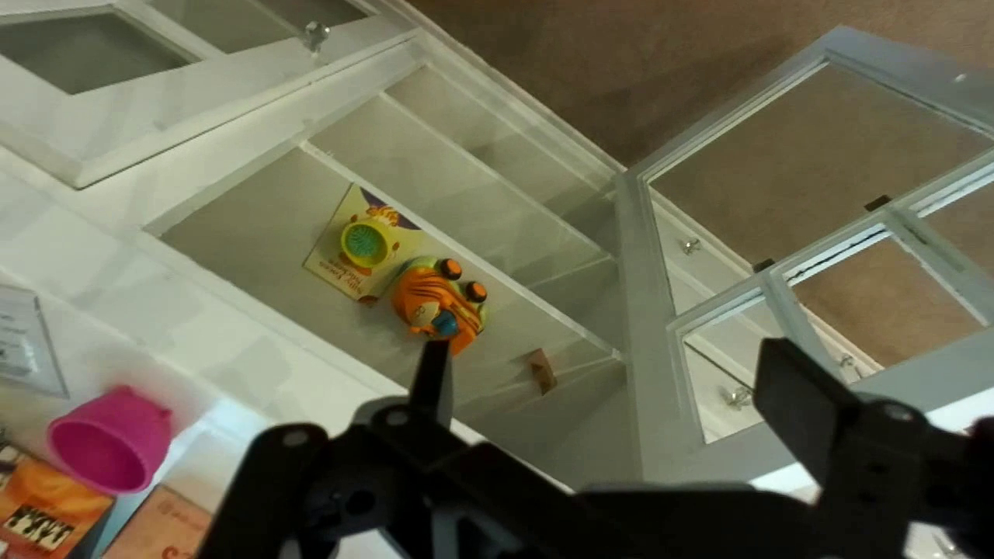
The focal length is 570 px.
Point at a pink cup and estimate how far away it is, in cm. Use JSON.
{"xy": [98, 439], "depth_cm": 32.8}
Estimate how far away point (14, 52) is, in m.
0.460
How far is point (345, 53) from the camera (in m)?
0.779
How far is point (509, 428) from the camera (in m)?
0.786
